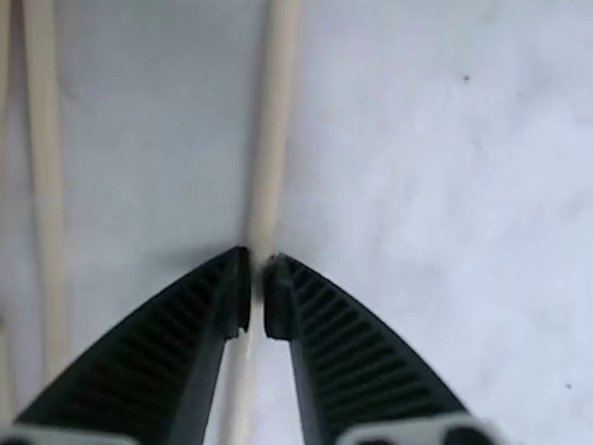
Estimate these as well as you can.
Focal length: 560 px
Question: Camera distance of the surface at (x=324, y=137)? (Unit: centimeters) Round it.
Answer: The camera is 12 centimeters from the surface at (x=324, y=137).

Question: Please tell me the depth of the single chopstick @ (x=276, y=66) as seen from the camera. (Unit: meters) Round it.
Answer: 0.11 meters or so.

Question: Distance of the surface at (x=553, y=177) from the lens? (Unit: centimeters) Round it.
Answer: 12 centimeters, roughly.

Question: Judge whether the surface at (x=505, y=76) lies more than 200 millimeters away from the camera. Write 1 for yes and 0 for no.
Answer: 0

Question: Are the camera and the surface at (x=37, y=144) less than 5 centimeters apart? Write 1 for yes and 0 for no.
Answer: 0

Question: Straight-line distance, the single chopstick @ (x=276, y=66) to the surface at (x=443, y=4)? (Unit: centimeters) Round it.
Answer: Best guess: 3 centimeters.

